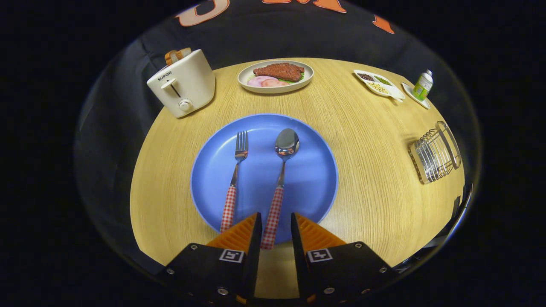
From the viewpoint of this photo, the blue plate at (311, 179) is 18.7 cm away.
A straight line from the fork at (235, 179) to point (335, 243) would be 15.6 cm long.
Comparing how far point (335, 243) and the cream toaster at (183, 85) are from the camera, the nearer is point (335, 243).
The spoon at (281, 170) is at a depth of 19.7 cm.
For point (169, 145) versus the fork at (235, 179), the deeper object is point (169, 145).
